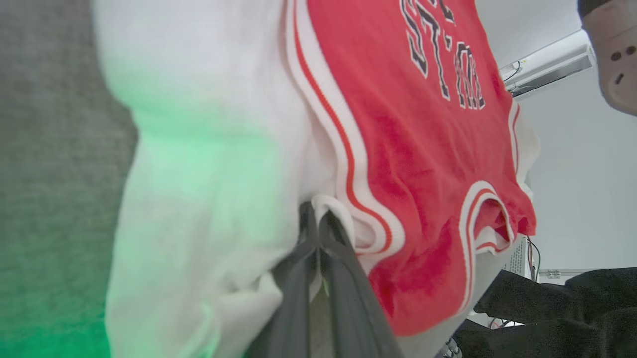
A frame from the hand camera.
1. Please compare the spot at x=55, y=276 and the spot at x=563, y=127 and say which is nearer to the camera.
The spot at x=55, y=276
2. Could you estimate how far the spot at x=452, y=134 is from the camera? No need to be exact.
About 17 centimeters
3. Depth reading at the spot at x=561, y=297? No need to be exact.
About 75 centimeters
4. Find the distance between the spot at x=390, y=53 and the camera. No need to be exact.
About 14 centimeters
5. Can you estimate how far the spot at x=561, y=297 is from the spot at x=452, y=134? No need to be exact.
About 100 centimeters
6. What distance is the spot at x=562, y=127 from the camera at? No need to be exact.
About 138 centimeters
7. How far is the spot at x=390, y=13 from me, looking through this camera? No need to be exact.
About 15 centimeters
